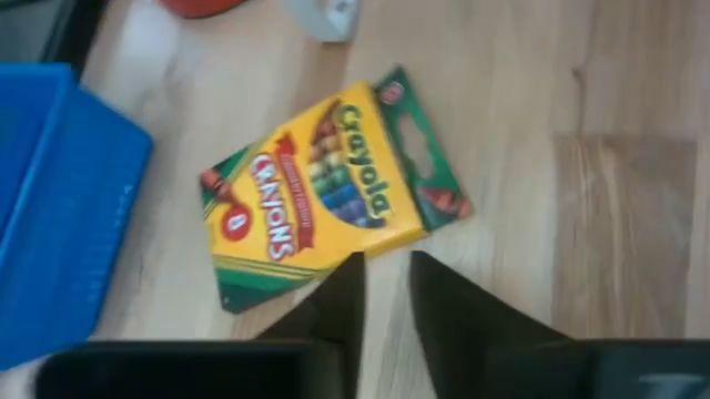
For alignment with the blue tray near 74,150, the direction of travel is left.
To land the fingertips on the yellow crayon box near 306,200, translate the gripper 0.031 m left, 0.005 m up and 0.046 m forward.
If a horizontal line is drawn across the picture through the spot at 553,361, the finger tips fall above it.
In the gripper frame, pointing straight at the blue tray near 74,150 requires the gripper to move up.
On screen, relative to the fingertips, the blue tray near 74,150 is higher.
